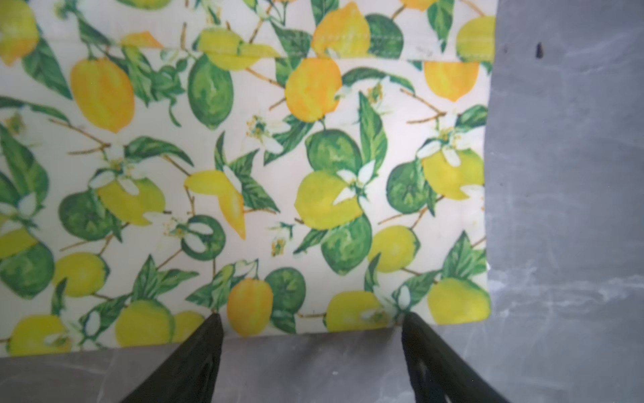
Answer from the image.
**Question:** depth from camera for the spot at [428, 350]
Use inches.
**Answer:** Depth: 3.1 inches.

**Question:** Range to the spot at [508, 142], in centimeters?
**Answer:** 9.7 centimeters from the camera.

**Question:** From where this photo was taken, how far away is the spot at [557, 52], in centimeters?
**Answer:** Roughly 9.4 centimeters.

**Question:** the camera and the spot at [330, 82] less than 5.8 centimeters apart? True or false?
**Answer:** false

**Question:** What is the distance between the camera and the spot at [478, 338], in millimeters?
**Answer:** Somewhere near 103 millimeters.

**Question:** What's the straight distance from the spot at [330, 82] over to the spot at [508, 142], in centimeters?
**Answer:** They're about 8.0 centimeters apart.

